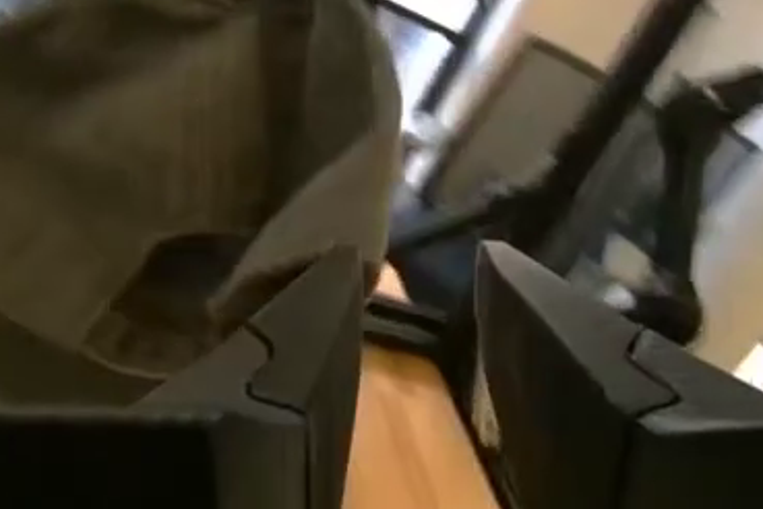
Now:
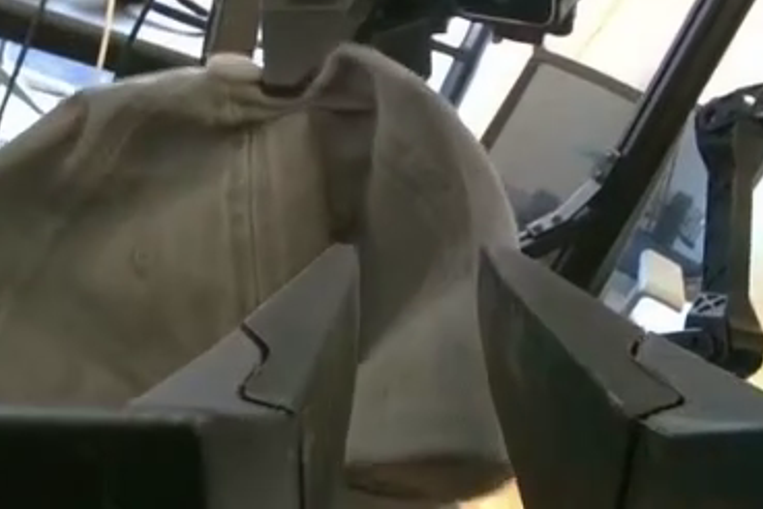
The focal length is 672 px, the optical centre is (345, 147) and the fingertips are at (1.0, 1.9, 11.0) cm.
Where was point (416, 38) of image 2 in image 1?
out of view
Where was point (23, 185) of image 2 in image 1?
[9, 55]
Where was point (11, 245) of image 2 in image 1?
out of view
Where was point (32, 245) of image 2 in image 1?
[14, 107]
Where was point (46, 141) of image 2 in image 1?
[31, 21]
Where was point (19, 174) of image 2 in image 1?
[5, 46]
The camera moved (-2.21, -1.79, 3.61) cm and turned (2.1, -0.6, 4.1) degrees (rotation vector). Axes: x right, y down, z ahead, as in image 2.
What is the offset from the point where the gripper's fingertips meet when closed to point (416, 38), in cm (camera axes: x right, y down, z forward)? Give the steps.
In image 1: out of view, so can't triangulate
Depth by eye ≈ 24.6 cm
Right of the camera = (x - centre x) * depth / focal length = (416 - 345) * 24.6 / 672 = 2.6 cm
Down from the camera = (y - centre y) * depth / focal length = (38 - 147) * 24.6 / 672 = -4.0 cm
Offset = (right, down, depth) - fingertips = (2.6, -4.0, 24.6) - (1.0, 1.9, 11.0) = (1.6, -5.9, 13.6) cm
Would closing now pinch that exact spot? no
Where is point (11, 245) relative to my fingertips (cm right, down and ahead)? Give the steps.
In image 1: out of view, so can't triangulate
Depth by eye ≈ 15.4 cm
Right of the camera = (x - centre x) * depth / focal length = (11 - 345) * 15.4 / 672 = -7.7 cm
Down from the camera = (y - centre y) * depth / focal length = (245 - 147) * 15.4 / 672 = 2.2 cm
Offset = (right, down, depth) - fingertips = (-7.7, 2.2, 15.4) - (1.0, 1.9, 11.0) = (-8.7, 0.3, 4.4) cm
Would closing now pinch that exact spot? no
